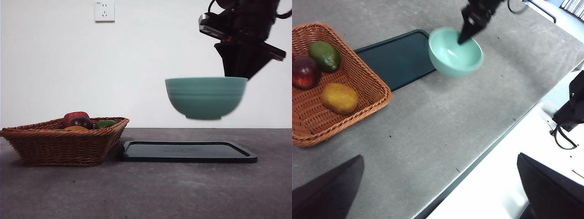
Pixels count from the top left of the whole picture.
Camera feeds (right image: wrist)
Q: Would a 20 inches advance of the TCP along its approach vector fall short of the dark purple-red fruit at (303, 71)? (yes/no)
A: no
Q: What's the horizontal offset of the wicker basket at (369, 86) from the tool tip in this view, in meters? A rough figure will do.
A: Roughly 0.16 meters left for the wicker basket at (369, 86).
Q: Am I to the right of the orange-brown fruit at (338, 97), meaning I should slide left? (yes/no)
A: yes
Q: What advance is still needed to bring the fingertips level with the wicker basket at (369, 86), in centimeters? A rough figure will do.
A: Approx. 34 centimeters.
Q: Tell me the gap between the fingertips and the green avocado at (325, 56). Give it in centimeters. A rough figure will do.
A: It's 44 centimeters.
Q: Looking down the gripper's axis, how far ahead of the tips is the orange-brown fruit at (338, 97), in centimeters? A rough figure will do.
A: Around 28 centimeters forward.
